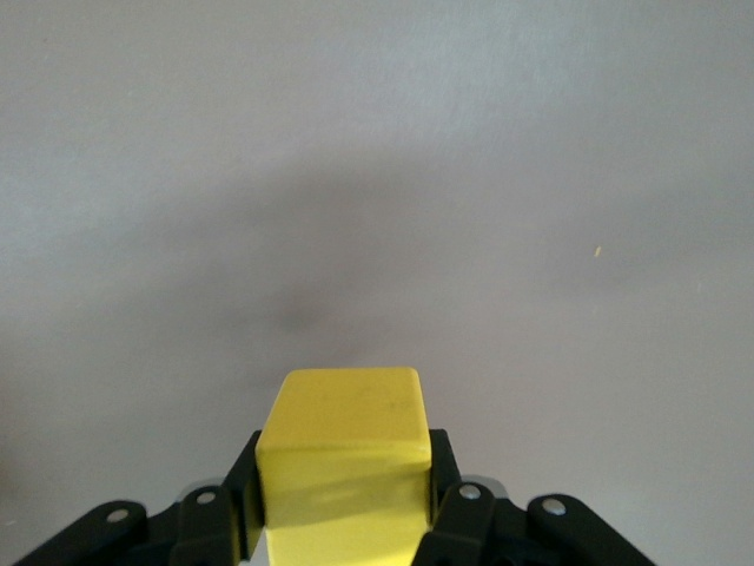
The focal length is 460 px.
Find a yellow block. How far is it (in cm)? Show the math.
Location: (344, 453)
Edge pixels: (258, 466), (430, 466)
Apparent span = 430 − 258 = 172 px
Actual span ≈ 4.9 cm
Distance = focal length × actual span ÷ apparent span = 460 × 4.9 ÷ 172 = 13.1 cm
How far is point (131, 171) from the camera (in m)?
0.314
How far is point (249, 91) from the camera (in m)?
0.295
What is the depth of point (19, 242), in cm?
33.3
